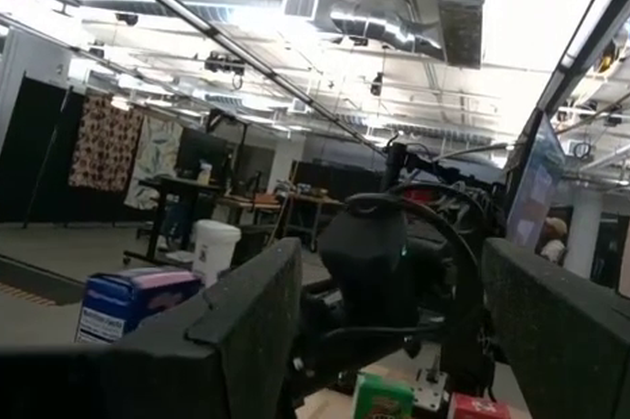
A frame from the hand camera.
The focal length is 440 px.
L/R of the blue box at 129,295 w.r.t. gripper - Left
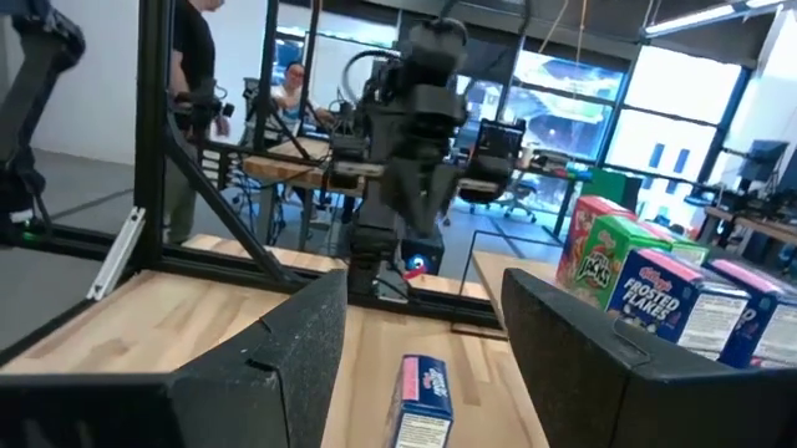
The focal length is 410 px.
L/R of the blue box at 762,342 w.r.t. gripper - Right
